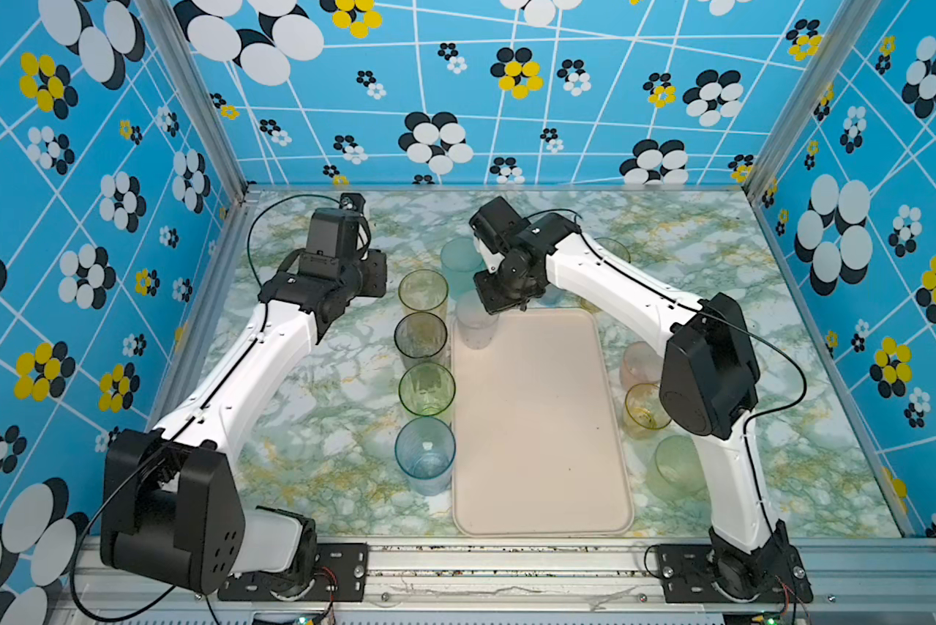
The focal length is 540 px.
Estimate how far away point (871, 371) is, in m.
0.917
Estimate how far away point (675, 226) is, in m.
1.163
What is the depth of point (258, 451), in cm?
86.6
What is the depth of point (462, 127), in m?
1.158
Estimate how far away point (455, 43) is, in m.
1.010
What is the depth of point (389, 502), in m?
0.818
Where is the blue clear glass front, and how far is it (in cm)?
(424, 454), 85.5 cm
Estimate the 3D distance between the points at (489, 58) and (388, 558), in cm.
85.6
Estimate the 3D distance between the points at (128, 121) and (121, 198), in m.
0.123
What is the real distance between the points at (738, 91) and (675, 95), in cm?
12.3
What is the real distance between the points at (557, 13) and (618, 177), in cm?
44.1
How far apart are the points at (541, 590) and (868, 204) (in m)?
0.815
